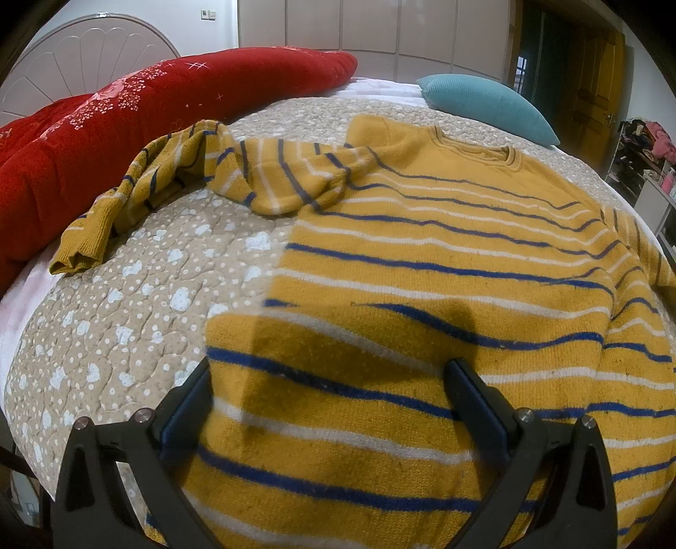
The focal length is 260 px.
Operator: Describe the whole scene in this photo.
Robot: A gripper with two dark fingers is at a striped long-sleeved top spread out on a bed in a bedroom. Red bedding and a pillow lie further back on the bed. Behind them are pale panels, a white wall and a wooden door.
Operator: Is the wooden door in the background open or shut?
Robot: Open
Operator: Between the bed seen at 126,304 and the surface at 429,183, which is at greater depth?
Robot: The surface at 429,183
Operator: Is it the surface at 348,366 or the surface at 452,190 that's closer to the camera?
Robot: The surface at 348,366
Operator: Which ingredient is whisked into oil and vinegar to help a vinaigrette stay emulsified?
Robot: Mustard
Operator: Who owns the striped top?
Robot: The photo can't tell us that.
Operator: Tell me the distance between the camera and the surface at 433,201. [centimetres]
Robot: ~17.7 cm
